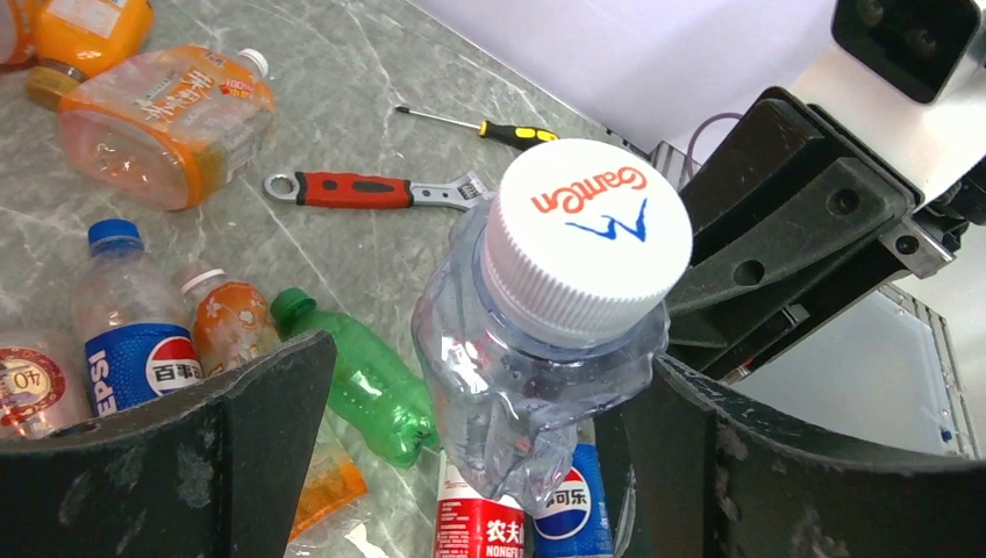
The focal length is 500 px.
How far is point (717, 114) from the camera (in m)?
0.697
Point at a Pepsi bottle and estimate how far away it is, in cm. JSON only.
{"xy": [128, 308], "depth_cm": 30.9}
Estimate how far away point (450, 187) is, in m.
0.526
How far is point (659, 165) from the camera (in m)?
0.727
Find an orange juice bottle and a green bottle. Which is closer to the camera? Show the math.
Orange juice bottle: pixel (165, 121), depth ≈ 39.1 cm
Green bottle: pixel (378, 394), depth ≈ 34.1 cm
Depths: 34.1 < 39.1
Closer to the camera: green bottle
